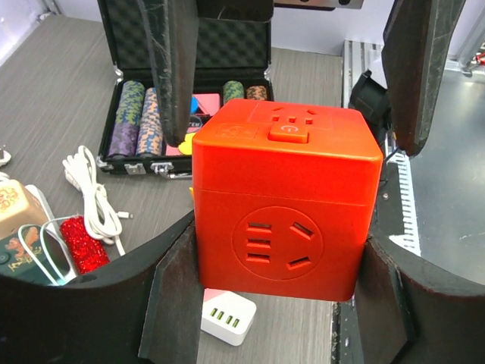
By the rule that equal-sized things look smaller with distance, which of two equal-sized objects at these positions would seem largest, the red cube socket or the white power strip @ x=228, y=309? The white power strip
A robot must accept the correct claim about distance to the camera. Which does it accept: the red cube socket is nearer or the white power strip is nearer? The white power strip is nearer
